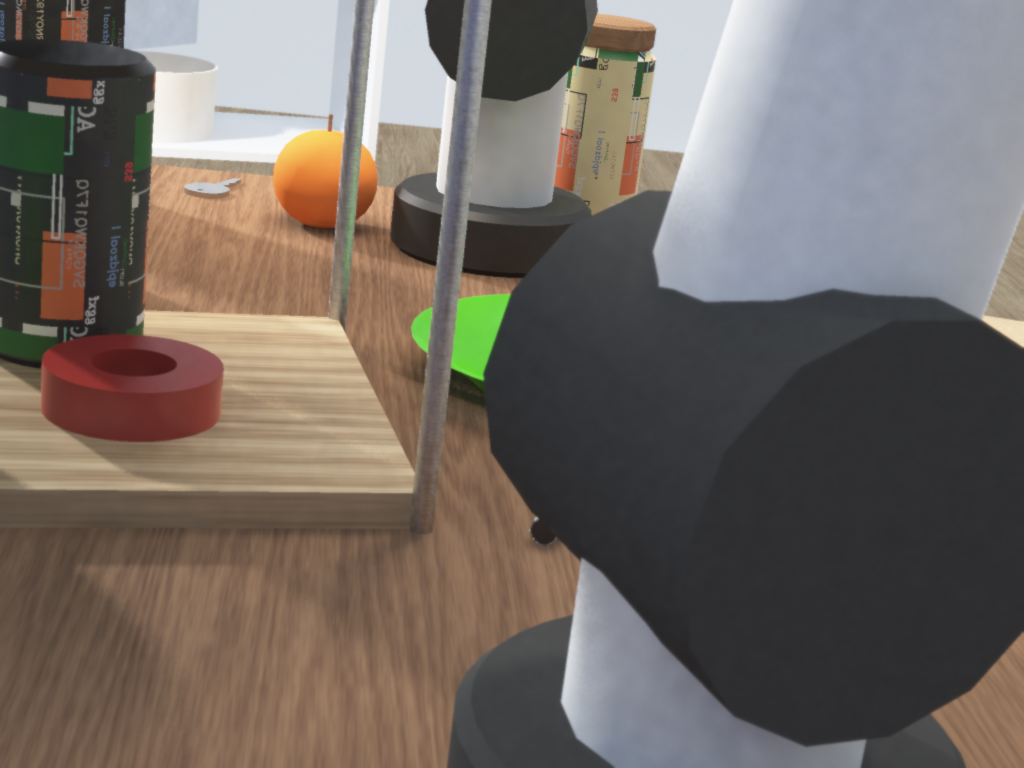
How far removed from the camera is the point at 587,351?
1.280 ft

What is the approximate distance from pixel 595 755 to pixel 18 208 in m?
0.360

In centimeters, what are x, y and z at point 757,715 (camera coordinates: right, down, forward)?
(5.2, 7.1, 36.4)

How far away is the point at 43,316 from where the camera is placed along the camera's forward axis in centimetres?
66.8

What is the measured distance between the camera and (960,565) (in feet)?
1.220

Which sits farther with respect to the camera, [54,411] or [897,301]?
[54,411]

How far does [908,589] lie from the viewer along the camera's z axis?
0.368 m

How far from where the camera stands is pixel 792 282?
0.361 m

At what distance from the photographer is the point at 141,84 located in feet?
2.164

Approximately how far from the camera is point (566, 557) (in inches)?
23.63

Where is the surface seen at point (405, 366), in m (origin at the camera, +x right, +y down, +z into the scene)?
(-0.049, -0.008, 0.779)

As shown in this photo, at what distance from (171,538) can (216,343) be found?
173mm

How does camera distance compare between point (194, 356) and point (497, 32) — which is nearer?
point (194, 356)

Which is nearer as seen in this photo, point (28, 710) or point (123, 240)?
point (28, 710)

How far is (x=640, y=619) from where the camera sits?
39.2 cm

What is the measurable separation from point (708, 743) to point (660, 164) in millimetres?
4862

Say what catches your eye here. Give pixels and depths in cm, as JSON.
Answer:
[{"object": "key", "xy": [211, 189], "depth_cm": 104.7}, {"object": "jar", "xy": [607, 112], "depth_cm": 103.1}]

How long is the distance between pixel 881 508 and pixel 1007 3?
10.7 centimetres
